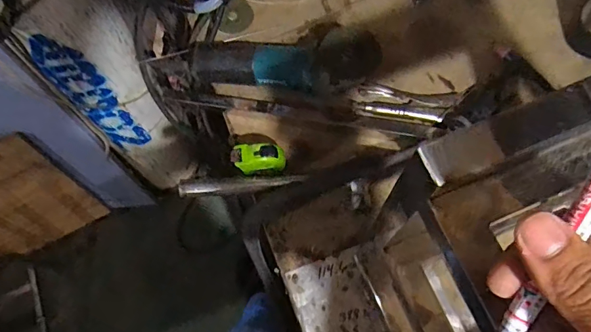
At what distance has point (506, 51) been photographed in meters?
0.692

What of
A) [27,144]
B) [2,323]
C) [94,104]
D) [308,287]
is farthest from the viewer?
[2,323]

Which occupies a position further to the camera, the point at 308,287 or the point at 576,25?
the point at 576,25

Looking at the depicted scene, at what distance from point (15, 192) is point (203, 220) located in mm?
536

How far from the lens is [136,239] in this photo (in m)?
1.465

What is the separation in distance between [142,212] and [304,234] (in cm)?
98.0

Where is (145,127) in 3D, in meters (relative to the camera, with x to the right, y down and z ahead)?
(-0.399, -0.102, 1.167)

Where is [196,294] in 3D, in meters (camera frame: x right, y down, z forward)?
(-0.325, 0.420, 1.437)

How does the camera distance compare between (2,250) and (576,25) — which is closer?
(576,25)

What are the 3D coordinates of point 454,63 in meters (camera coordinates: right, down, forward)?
(0.256, -0.164, 0.706)

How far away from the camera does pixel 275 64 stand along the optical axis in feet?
2.162

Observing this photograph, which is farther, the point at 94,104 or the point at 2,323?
the point at 2,323

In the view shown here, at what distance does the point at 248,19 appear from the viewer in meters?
0.755

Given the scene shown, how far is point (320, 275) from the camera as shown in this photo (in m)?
0.609

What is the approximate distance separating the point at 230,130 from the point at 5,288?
1.144 m

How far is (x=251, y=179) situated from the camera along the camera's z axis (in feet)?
2.092

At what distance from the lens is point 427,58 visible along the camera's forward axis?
2.398ft

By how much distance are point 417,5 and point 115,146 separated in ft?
2.821

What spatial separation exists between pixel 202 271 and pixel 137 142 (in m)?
0.489

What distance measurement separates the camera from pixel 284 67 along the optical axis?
658 millimetres

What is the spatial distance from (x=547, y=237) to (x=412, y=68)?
0.600m

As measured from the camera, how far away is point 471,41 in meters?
0.716

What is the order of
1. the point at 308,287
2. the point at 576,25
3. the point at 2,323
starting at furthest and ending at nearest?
the point at 2,323, the point at 576,25, the point at 308,287
